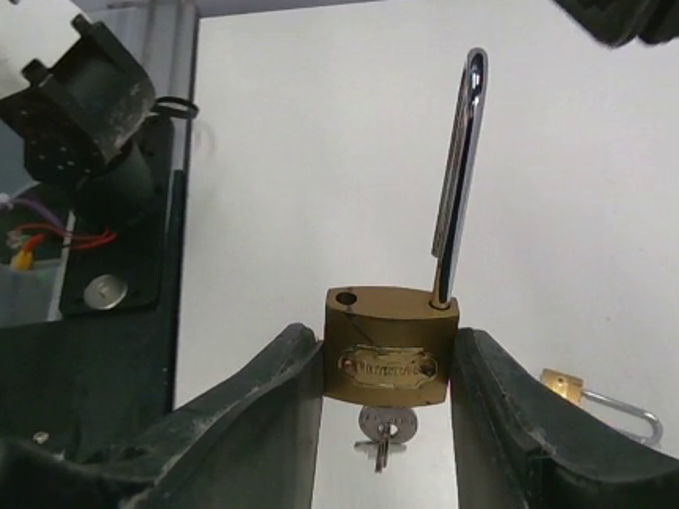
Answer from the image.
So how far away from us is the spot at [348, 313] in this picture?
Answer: 5.4 inches
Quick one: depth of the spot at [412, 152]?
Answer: 20.7 inches
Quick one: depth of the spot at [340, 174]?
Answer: 20.4 inches
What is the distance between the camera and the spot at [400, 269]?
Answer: 18.1 inches
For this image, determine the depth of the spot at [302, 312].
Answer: 17.5 inches
